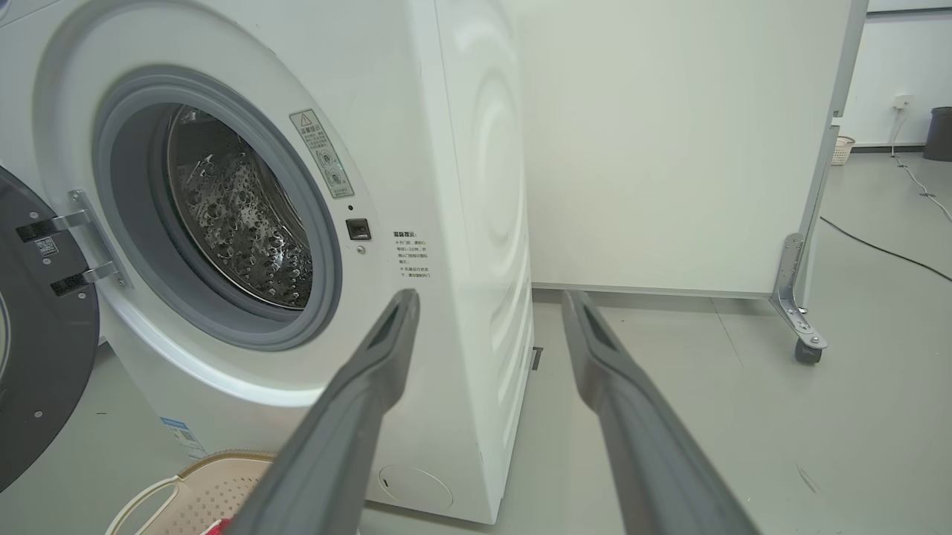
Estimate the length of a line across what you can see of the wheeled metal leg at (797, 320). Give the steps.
True size ≈ 24.8 cm
Edge pixels: (783, 251), (807, 363)
Size in pixels = √((807 - 783)² + (363 - 251)²) = 115 px
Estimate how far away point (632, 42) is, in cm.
68.3
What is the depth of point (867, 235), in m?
1.237
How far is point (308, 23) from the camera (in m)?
0.257
